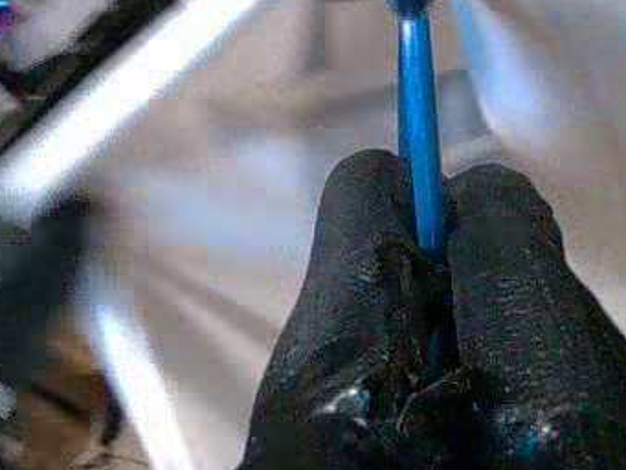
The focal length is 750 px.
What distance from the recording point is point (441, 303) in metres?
0.073

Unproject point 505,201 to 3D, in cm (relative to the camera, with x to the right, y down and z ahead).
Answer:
(2.0, -0.4, 7.6)

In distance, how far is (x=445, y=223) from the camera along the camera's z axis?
0.078 meters

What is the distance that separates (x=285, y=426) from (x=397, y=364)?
0.010 metres

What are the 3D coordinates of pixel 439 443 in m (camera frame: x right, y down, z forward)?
(0.010, 0.017, 0.061)

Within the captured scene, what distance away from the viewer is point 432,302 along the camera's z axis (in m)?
0.072

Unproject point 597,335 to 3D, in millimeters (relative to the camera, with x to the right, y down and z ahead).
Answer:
(23, 8, 59)

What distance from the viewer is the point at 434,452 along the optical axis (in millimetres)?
60

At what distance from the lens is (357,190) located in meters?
0.079

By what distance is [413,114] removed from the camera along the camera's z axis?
6.8 centimetres

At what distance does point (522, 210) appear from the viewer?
0.073 meters

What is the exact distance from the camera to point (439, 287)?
0.243 feet

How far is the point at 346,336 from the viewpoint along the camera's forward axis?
0.206 feet
